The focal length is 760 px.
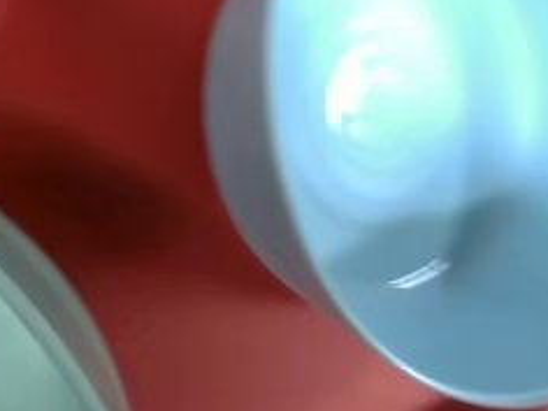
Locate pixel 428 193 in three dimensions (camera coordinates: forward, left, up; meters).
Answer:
(0.197, -0.038, 0.003)

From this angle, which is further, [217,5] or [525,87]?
[525,87]

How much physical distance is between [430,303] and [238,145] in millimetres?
71

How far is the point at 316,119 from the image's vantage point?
0.589 feet

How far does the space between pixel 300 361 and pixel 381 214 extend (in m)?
0.04

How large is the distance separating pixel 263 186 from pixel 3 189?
0.05 m

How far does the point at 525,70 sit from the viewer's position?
0.20m

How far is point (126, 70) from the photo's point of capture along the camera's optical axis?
15.8 centimetres

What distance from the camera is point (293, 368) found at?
18.0 cm

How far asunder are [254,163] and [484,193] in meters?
0.09

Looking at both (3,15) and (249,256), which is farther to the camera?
(249,256)

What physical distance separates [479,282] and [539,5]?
69 millimetres

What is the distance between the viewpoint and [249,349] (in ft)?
0.57

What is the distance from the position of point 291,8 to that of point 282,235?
6.2cm

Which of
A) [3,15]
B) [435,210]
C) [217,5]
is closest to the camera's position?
[3,15]

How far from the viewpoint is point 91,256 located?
15.4 cm

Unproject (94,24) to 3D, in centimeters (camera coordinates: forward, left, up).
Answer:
(15.4, 3.8, 3.8)

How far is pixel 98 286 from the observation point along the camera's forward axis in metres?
0.15

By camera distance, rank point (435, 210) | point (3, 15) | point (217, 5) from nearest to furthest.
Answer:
point (3, 15) < point (217, 5) < point (435, 210)

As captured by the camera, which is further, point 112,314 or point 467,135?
point 467,135

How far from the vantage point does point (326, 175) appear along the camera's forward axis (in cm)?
18.1

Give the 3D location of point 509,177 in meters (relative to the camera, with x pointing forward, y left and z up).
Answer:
(0.204, -0.059, 0.007)

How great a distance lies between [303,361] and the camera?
0.18 meters
